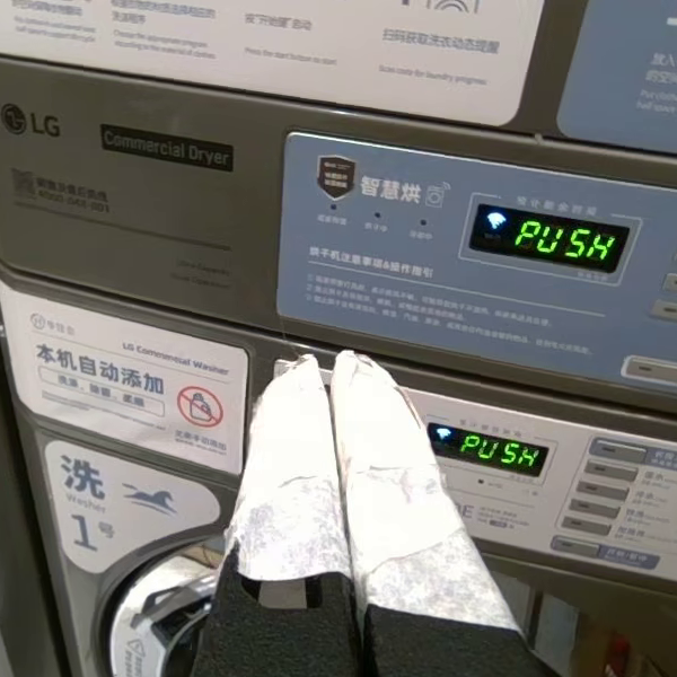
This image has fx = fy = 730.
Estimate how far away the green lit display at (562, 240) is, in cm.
33.7
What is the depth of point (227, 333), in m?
0.440
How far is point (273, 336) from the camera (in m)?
0.431
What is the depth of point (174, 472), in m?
0.532
